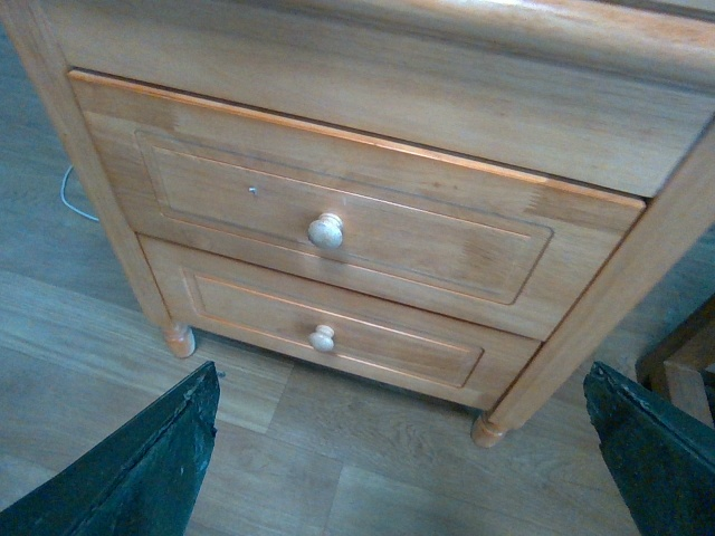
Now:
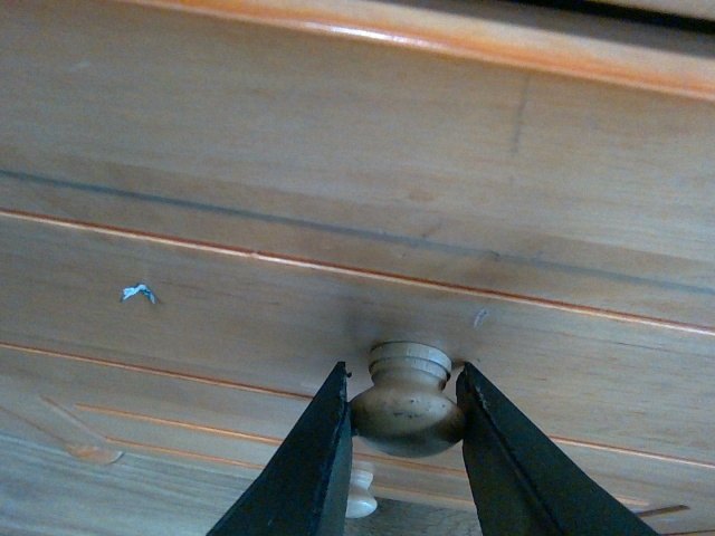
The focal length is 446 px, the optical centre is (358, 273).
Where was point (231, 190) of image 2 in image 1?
[282, 158]
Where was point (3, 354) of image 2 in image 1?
[191, 226]
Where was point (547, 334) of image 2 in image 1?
[361, 206]
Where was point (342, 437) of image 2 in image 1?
on the gripper
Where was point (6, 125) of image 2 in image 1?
[237, 142]
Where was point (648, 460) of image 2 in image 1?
[428, 286]
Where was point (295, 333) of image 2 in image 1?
[295, 207]
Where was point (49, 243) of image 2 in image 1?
[235, 172]
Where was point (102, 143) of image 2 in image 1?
[256, 146]
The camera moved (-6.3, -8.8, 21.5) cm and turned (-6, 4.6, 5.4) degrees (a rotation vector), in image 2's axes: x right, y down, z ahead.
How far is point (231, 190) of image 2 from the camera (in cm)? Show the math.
Match in image 1: (282, 158)
Lens distortion: small
With the camera's turn undone = (282, 158) rotated by (6, -4.6, -5.4) degrees = (228, 114)
Parallax in y = 114 - 190 = -76 px
Pixels from centre = 114 - 273 = -159 px
Depth = (focal length * move down - pixels from centre * move ahead) / parallax = (446 * (-8.8) - (-159) * 21.5) / (-76) = (-3924.8 - (-3418.5)) / (-76) = -506.3 / (-76) = 6.7 cm
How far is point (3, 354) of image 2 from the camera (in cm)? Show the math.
Match in image 1: (191, 226)
Lens distortion: small
With the camera's turn undone = (191, 226) rotated by (6, -4.6, -5.4) degrees = (140, 194)
Parallax in y = 194 - 354 = -160 px
Pixels from centre = 194 - 273 = -79 px
Depth = (focal length * move down - pixels from centre * move ahead) / parallax = (446 * (-8.8) - (-79) * 21.5) / (-160) = (-3924.8 - (-1698.5)) / (-160) = -2226.3 / (-160) = 13.9 cm
